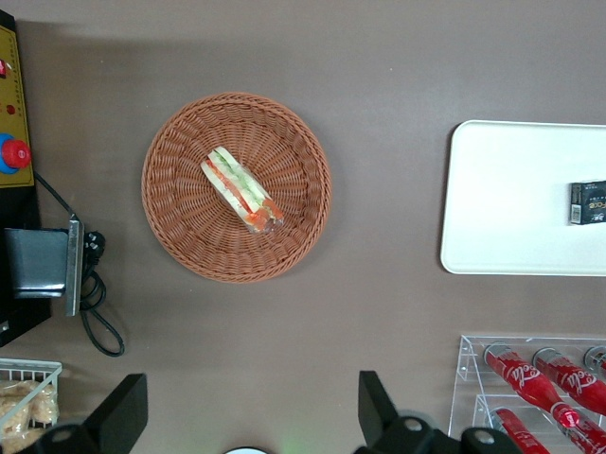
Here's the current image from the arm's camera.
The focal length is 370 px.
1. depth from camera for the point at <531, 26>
0.592 m
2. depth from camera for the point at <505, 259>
0.661 m
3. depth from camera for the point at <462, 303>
0.675 m
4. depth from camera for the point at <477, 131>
0.617 m
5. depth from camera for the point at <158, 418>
0.695 m
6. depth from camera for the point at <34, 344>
0.660 m
